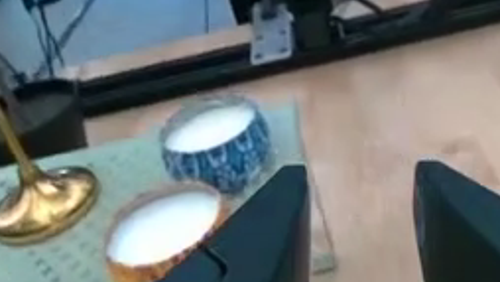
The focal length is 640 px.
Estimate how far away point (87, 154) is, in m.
0.435
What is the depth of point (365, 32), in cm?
76.6
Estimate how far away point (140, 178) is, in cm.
39.5
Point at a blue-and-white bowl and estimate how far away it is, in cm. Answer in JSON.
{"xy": [215, 137], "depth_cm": 34.6}
